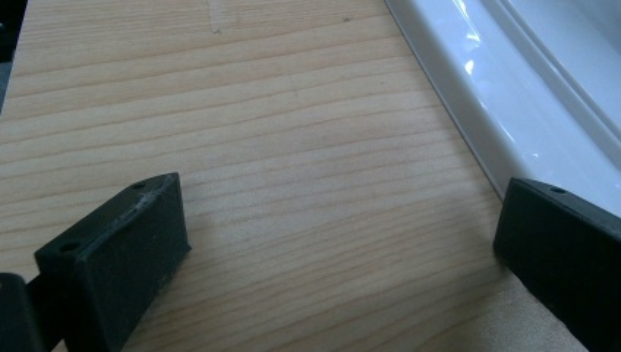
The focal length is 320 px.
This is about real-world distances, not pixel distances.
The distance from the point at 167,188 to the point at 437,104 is 9.8 centimetres.
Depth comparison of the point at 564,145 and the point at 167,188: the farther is the point at 564,145.
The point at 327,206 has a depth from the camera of 10.3 centimetres.
